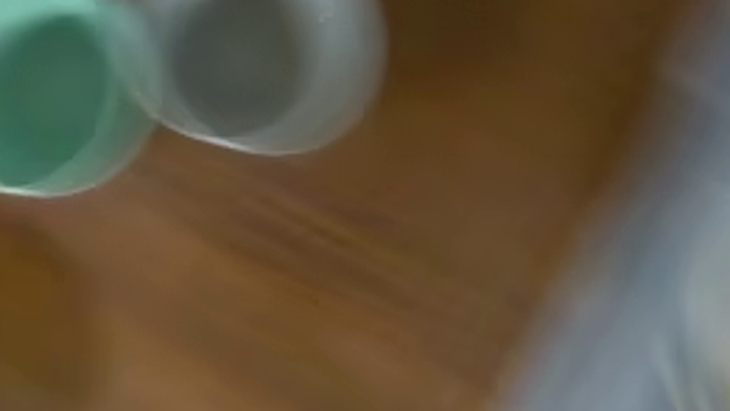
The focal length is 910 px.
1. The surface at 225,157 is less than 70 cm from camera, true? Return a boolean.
true
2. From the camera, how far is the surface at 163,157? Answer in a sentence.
Seen from the camera, the surface at 163,157 lies at a depth of 38.8 cm.
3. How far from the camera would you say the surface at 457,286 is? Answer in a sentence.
The surface at 457,286 appears at a camera distance of 41.1 cm.
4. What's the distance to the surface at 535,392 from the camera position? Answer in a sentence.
In this image, the depth of the surface at 535,392 is roughly 41.8 cm.
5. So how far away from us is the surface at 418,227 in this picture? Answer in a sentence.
Measured from the camera, the surface at 418,227 is 40.7 cm away.
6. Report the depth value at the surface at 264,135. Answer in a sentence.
Measured from the camera, the surface at 264,135 is 39.4 cm away.
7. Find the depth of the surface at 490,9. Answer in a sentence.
The distance from the camera to the surface at 490,9 comes out to 40.7 cm.
